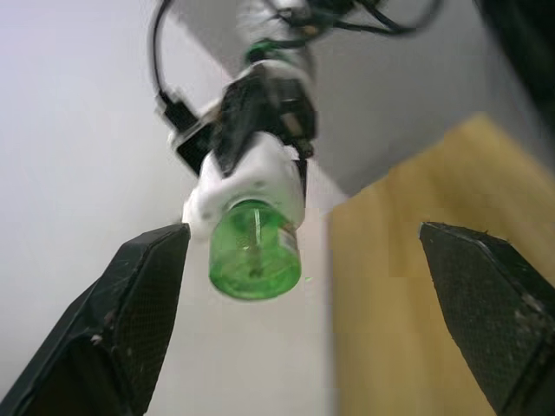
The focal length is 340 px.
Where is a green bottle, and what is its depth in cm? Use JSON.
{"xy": [255, 262], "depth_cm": 13.7}
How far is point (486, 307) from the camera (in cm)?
7.0
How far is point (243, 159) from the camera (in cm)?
15.3
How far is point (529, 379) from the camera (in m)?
0.061
